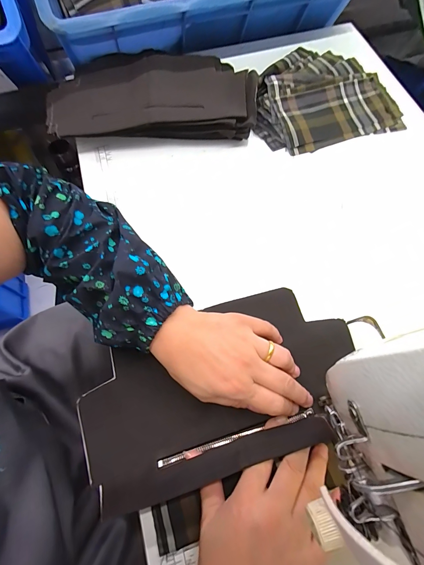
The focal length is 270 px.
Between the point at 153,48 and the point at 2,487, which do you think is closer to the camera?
the point at 2,487

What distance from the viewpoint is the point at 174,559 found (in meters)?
0.232

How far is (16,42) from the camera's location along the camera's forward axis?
37.4 cm

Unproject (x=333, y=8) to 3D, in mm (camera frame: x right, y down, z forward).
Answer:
(224, -502, 488)

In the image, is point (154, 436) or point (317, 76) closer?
point (154, 436)

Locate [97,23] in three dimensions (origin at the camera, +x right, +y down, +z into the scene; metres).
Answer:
(-0.165, -0.374, 0.384)

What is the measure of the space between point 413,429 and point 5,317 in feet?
2.522

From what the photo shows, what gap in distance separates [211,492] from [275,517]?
0.191ft

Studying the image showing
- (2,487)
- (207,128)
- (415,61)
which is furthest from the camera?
(415,61)

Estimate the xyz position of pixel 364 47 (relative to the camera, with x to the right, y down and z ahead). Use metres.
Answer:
(0.286, -0.441, 0.498)

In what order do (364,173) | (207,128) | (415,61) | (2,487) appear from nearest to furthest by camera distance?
1. (2,487)
2. (207,128)
3. (364,173)
4. (415,61)

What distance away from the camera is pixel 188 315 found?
262mm

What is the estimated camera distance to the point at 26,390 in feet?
1.284

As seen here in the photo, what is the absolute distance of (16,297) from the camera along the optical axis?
63.5cm

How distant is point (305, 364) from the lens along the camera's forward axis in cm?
29.2

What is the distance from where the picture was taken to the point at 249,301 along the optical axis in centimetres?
31.7

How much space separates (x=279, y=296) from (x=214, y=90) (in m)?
0.336

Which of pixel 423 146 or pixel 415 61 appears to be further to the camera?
pixel 415 61

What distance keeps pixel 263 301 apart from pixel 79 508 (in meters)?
0.363

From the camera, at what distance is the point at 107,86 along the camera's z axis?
0.412 m

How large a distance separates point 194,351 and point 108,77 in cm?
45.5

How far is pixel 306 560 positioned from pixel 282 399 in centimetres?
10.7

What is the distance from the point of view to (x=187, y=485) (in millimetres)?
228
